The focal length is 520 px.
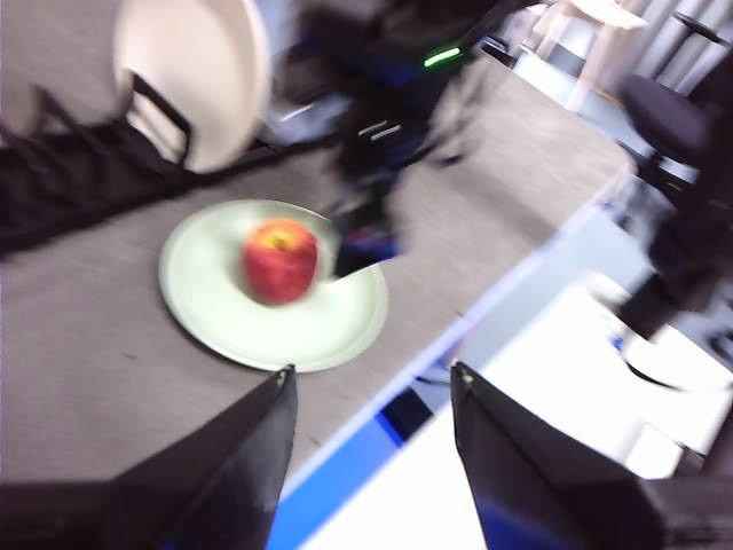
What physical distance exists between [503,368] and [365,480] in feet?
0.606

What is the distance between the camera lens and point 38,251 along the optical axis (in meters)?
0.447

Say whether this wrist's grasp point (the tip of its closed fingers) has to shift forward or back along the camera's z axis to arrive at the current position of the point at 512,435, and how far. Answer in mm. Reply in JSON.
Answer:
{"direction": "back", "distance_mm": 40}

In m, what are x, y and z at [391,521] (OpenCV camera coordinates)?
(0.013, 0.190, 0.404)

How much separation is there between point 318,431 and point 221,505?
351mm

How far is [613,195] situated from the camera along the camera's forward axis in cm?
88.5

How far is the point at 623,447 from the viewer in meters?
0.512

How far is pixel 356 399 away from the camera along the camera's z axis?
1.484 ft

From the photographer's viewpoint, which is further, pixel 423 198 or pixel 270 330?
pixel 423 198

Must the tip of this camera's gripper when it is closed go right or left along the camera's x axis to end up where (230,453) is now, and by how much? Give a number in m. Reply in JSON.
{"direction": "left", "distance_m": 0.024}

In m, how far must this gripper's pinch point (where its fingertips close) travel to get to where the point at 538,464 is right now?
0.056

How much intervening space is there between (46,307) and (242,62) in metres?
0.275

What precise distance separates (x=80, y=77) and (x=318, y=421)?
0.499 m

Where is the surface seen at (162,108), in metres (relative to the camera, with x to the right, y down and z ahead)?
(-0.209, -0.165, 0.514)

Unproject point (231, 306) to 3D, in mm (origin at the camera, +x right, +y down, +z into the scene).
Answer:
(-128, 28, 466)

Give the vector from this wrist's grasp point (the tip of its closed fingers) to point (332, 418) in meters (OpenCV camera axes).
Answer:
(-0.035, 0.092, 0.300)

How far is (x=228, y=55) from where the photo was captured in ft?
1.660

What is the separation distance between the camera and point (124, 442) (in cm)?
37.1

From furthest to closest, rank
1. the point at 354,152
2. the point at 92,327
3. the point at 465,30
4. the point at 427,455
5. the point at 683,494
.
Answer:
the point at 427,455
the point at 92,327
the point at 354,152
the point at 465,30
the point at 683,494

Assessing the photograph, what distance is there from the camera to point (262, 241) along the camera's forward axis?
17.59 inches

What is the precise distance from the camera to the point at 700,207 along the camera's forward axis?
20.45 inches

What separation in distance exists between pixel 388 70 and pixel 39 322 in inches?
12.85

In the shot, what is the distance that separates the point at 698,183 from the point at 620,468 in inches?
20.79

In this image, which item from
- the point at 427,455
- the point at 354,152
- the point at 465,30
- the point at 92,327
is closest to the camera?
the point at 465,30

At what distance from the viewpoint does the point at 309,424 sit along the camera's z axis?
1.389 ft

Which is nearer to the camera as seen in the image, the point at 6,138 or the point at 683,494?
the point at 683,494
